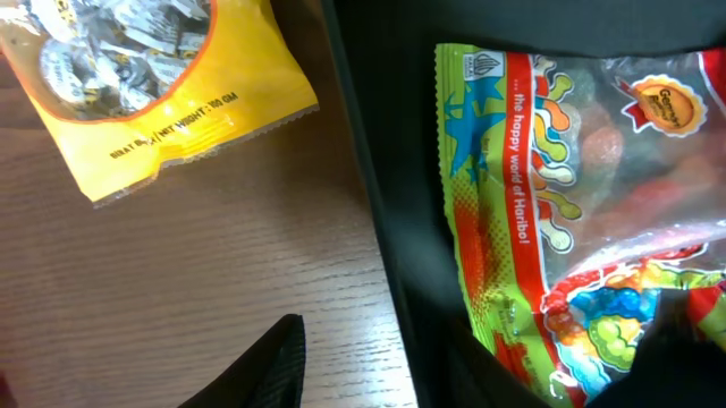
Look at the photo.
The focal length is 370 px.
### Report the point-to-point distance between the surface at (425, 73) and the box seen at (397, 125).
Around 0.022m.

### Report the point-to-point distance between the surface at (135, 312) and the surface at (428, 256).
Around 0.129m.

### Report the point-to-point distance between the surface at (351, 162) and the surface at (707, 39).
Around 0.139m.

